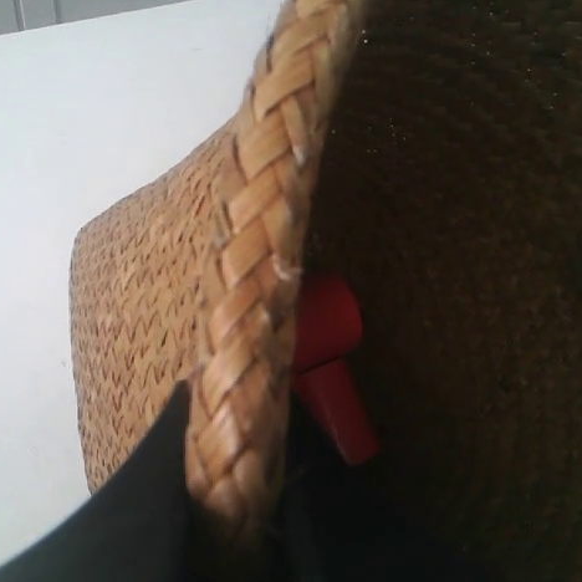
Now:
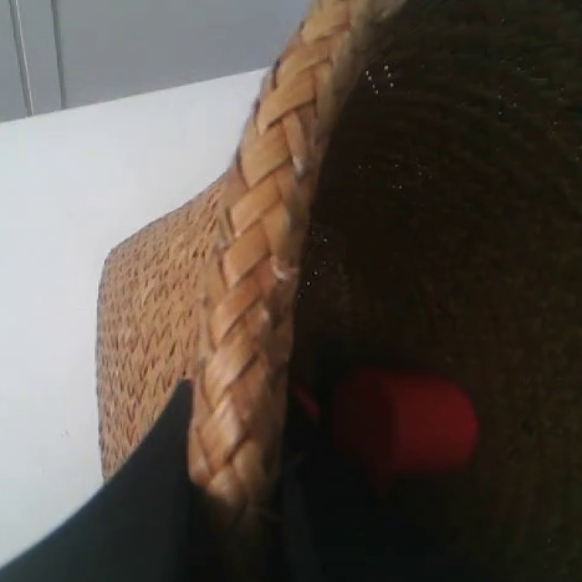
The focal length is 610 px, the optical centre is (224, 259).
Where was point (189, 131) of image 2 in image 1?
[195, 48]
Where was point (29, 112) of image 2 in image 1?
[19, 26]
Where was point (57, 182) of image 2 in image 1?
[51, 100]
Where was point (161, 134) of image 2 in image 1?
[164, 52]
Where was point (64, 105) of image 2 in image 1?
[58, 18]
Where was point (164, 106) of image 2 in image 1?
[168, 22]
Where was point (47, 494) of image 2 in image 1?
[42, 426]
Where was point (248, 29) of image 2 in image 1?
out of view
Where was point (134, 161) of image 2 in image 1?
[135, 79]
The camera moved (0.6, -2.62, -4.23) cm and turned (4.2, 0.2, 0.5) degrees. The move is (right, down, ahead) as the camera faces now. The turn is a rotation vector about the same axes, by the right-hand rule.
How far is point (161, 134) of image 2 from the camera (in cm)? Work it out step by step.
In image 1: (164, 52)
Lens distortion: small
Without the rotation = (164, 52) rotated by (-4.2, -0.2, -0.5) degrees = (162, 101)
Disparity in y = 101 − 134 = -33 px
Pixels from centre = 101 − 259 = -158 px
Depth = (focal length × move down − pixels from centre × move ahead) ÷ disparity = (610 × (-2.62) − (-158) × (-4.23)) ÷ (-33) = (-1598.2 − 668.34) ÷ (-33) = -2266.54 ÷ (-33) = 68.7 cm
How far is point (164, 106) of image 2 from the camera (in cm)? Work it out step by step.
In image 1: (168, 22)
Lens distortion: small
Without the rotation = (168, 22) rotated by (-4.2, -0.2, -0.5) degrees = (165, 73)
Disparity in y = 73 − 106 = -33 px
Pixels from centre = 73 − 259 = -186 px
Depth = (focal length × move down − pixels from centre × move ahead) ÷ disparity = (610 × (-2.62) − (-186) × (-4.23)) ÷ (-33) = (-1598.2 − 786.78) ÷ (-33) = -2384.98 ÷ (-33) = 72.3 cm
